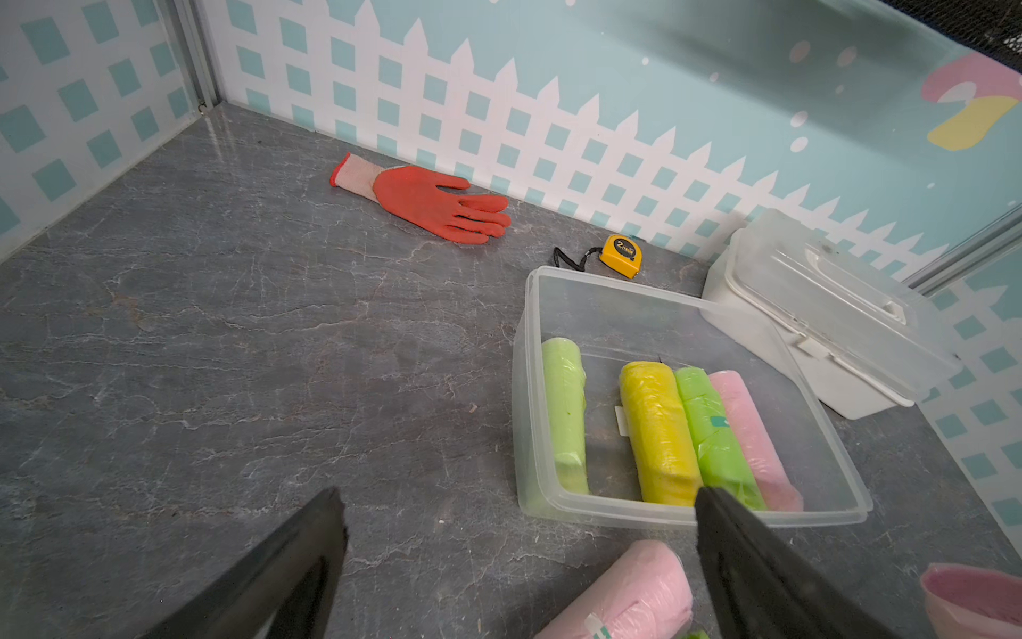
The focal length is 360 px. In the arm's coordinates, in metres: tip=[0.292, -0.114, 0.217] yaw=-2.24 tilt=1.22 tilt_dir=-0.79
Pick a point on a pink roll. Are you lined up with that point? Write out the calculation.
Pink roll: at (782, 498)
Spot straight below the gripper: (422, 595)
Gap right in the picture ≈ 0.307 m
Gap up in the picture ≈ 0.070 m
Picture right, in the arm's axes = (cos(yaw), sin(yaw)) = (cos(-2.24), sin(-2.24)) = (-0.620, -0.784)
Picture up, in the arm's axes = (-sin(yaw), cos(yaw)) = (0.784, -0.620)
Move = gap right · picture right + gap up · picture up = 0.307 · (-0.620, -0.784) + 0.070 · (0.784, -0.620) = (-0.135, -0.284) m
Target = tip + move = (0.292, -0.114) + (-0.135, -0.284) = (0.157, -0.398) m
Distance to move = √((-0.135)² + (-0.284)²) = 0.314 m
Lined up (within 0.02 m)? 0.314 ≥ 0.02, so no
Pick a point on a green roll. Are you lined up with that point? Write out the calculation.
Green roll: at (725, 469)
Spot straight below the gripper: (422, 595)
Gap right in the picture ≈ 0.250 m
Gap up in the picture ≈ 0.087 m
Picture right, in the arm's axes = (cos(yaw), sin(yaw)) = (cos(-2.24), sin(-2.24)) = (-0.620, -0.784)
Picture up, in the arm's axes = (-sin(yaw), cos(yaw)) = (0.784, -0.620)
Move = gap right · picture right + gap up · picture up = 0.250 · (-0.620, -0.784) + 0.087 · (0.784, -0.620) = (-0.087, -0.250) m
Target = tip + move = (0.292, -0.114) + (-0.087, -0.250) = (0.205, -0.364) m
Distance to move = √((-0.087)² + (-0.250)²) = 0.265 m
Lined up (within 0.02 m)? 0.265 ≥ 0.02, so no
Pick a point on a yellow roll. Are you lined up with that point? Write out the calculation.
Yellow roll: at (651, 400)
Spot straight below the gripper: (422, 595)
Gap right in the picture ≈ 0.185 m
Gap up in the picture ≈ 0.139 m
Picture right, in the arm's axes = (cos(yaw), sin(yaw)) = (cos(-2.24), sin(-2.24)) = (-0.620, -0.784)
Picture up, in the arm's axes = (-sin(yaw), cos(yaw)) = (0.784, -0.620)
Move = gap right · picture right + gap up · picture up = 0.185 · (-0.620, -0.784) + 0.139 · (0.784, -0.620) = (-0.006, -0.231) m
Target = tip + move = (0.292, -0.114) + (-0.006, -0.231) = (0.286, -0.345) m
Distance to move = √((-0.006)² + (-0.231)²) = 0.231 m
Lined up (within 0.02 m)? 0.231 ≥ 0.02, so no
